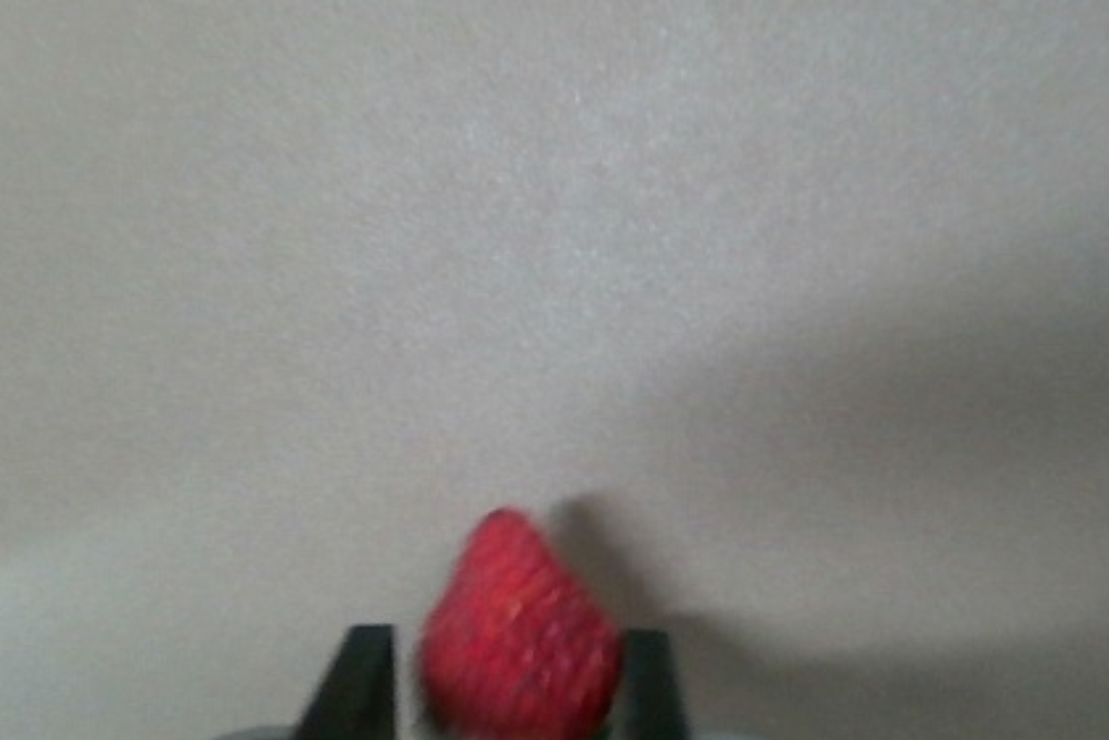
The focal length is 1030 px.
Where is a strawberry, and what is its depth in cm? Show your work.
Pixel: (516, 640)
Edge pixels: (430, 721), (588, 593)
Span in pixels = sqrt((588 - 430)^2 + (721 - 593)^2) = 203 px
Real span: about 2.9 cm
Depth = focal length * real span / span in pixels = 1030 * 2.9 / 203 = 14.7 cm
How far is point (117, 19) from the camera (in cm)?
19.3
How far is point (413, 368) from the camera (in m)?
0.179
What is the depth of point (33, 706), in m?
0.207
